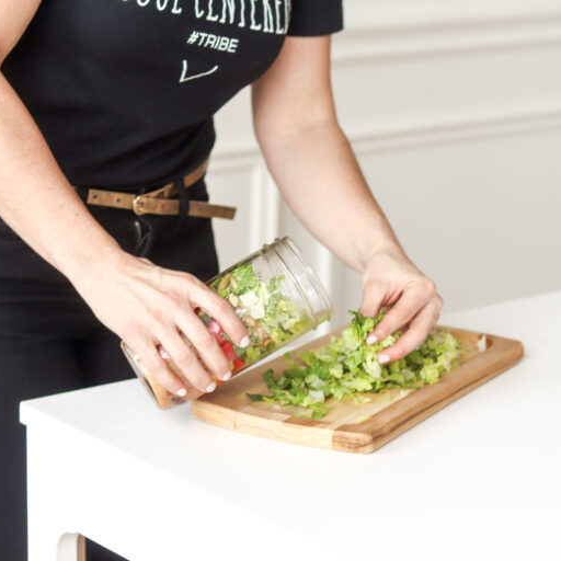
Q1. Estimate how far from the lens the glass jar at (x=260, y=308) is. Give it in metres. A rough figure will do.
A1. 1.43 metres

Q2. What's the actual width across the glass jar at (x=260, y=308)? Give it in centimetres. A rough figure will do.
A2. 8 centimetres

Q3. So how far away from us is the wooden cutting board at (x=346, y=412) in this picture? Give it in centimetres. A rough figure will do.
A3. 147 centimetres

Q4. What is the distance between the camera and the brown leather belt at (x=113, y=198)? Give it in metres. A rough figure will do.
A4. 1.67 metres

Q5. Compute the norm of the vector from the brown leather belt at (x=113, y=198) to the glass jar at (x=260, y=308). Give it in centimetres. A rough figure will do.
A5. 30 centimetres

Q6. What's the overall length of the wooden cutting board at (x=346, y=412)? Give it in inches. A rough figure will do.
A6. 11 inches

